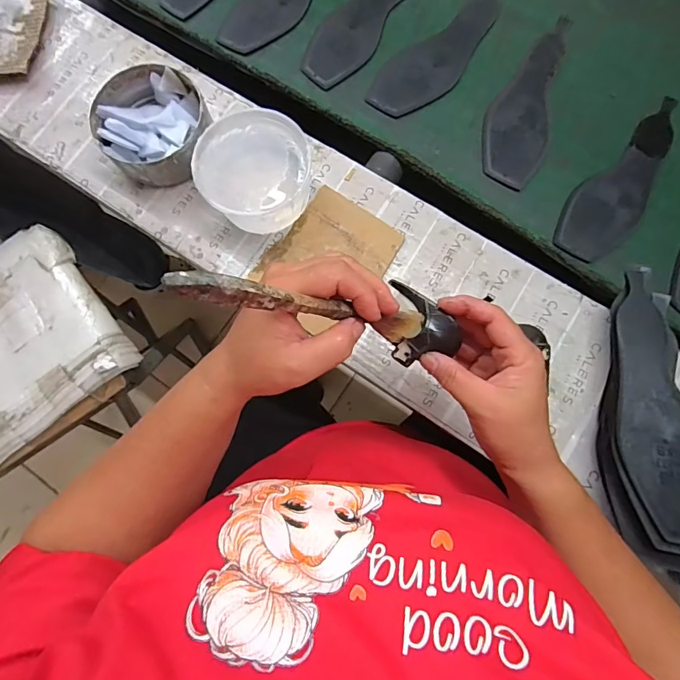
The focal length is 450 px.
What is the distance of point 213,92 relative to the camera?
1.705 ft

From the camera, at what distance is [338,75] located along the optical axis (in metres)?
0.534

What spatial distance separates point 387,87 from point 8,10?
18.42 inches

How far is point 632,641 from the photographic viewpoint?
0.302 m

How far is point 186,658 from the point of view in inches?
8.03

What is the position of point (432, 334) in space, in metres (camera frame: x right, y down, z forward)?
(0.067, -0.005, 0.321)

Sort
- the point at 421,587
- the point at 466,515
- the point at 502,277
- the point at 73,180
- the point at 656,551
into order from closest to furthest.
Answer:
1. the point at 421,587
2. the point at 466,515
3. the point at 656,551
4. the point at 502,277
5. the point at 73,180

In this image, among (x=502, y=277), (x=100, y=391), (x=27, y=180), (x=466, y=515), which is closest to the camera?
(x=466, y=515)

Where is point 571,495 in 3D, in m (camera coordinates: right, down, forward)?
(0.161, 0.107, 0.312)

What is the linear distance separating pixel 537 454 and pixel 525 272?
0.227m

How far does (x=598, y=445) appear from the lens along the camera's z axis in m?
0.416

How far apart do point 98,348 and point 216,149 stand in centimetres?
35.0

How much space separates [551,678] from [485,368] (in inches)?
7.51

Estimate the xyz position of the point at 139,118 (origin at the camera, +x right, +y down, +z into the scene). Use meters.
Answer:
(-0.219, -0.244, 0.484)

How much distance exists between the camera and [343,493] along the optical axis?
11.03 inches

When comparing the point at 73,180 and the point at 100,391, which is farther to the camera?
the point at 100,391

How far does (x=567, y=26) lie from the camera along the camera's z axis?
21.15 inches

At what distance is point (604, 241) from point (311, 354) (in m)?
0.415

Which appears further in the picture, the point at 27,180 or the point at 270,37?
the point at 27,180

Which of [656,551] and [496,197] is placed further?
[496,197]

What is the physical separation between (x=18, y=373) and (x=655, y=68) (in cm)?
93.3

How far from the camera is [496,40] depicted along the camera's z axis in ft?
1.742

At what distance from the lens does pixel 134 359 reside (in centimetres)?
65.5
